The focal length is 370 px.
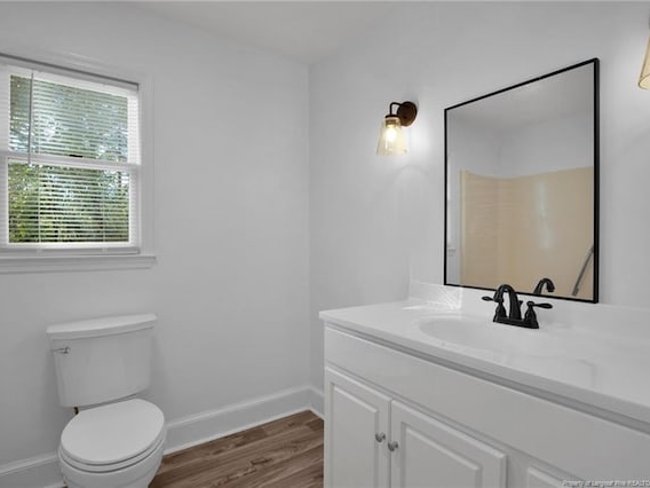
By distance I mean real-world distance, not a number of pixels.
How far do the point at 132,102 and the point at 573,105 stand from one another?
2119 mm

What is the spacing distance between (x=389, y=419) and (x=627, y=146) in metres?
1.19

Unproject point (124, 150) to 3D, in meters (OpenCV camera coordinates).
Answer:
(-1.11, -0.52, 2.02)

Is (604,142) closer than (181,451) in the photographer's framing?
Yes

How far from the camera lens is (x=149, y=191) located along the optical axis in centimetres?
205

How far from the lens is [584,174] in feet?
4.27

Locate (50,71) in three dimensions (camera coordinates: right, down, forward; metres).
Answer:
(-1.37, -0.86, 1.82)

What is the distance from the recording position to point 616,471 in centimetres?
76

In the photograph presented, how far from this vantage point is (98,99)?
6.41ft

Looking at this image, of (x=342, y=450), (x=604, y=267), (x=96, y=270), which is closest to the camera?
(x=604, y=267)

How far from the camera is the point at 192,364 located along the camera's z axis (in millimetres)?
2222

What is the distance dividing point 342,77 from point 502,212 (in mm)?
1394

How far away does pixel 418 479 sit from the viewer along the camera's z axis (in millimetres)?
1169

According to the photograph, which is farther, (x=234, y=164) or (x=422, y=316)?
(x=234, y=164)

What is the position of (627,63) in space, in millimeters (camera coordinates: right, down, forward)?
(970, -578, 1196)

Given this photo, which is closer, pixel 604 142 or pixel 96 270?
pixel 604 142

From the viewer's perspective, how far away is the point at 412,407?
1.21 m

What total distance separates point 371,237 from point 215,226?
966 millimetres

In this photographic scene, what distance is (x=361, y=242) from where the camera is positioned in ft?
7.39

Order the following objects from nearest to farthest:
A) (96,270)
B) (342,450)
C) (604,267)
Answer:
1. (604,267)
2. (342,450)
3. (96,270)

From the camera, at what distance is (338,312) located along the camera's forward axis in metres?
1.57

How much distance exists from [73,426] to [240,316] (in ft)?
3.44

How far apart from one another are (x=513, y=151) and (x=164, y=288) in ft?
6.27
